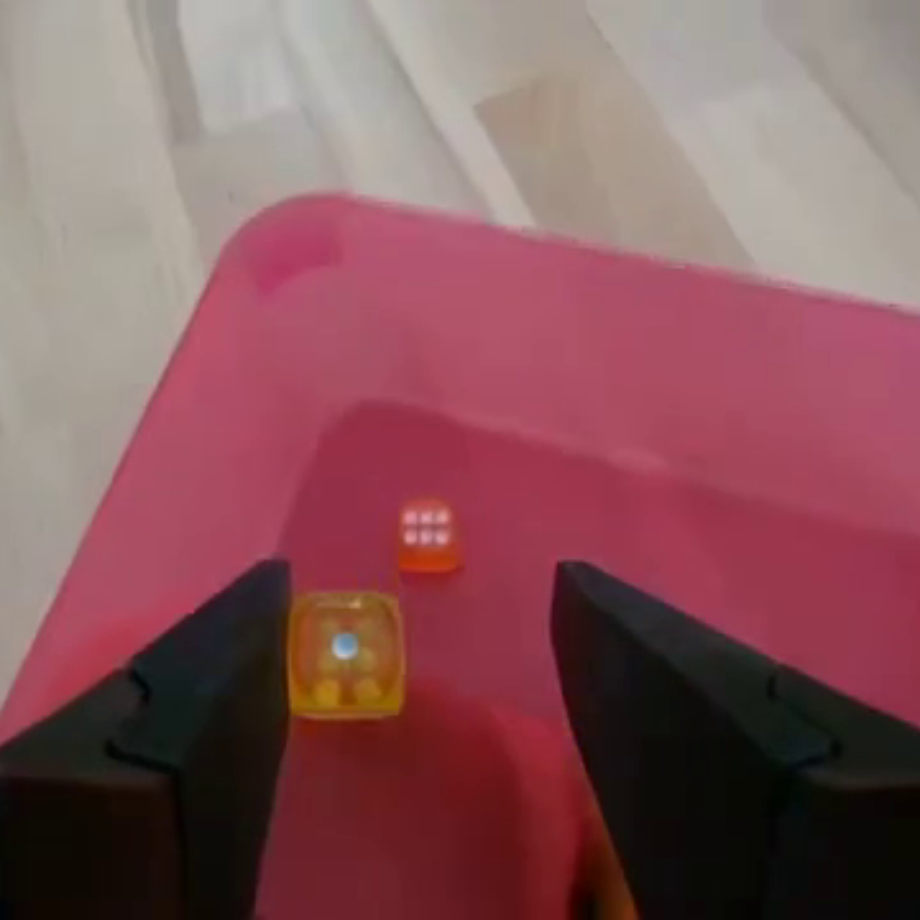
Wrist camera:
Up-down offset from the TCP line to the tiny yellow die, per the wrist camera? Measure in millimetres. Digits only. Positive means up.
-13
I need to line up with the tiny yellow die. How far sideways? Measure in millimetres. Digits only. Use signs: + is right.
-12
